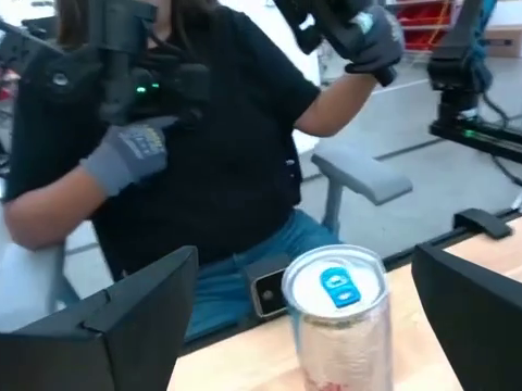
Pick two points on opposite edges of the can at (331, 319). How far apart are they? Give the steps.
True size ≈ 4.6 cm
Edges: (292, 323), (390, 315)
Apparent size = √((390 − 292)² + (323 − 315)²) = 98 px
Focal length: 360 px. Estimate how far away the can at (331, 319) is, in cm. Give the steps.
Distance = focal length × true size ÷ apparent size = 360 × 4.6 ÷ 98 = 16.9 cm
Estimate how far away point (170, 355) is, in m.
0.09
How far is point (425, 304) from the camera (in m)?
0.10
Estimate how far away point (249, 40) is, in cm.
57.8
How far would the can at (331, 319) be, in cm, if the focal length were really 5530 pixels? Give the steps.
Distance = focal length × true size ÷ apparent size = 5530 × 4.6 ÷ 98 = 259.6 cm
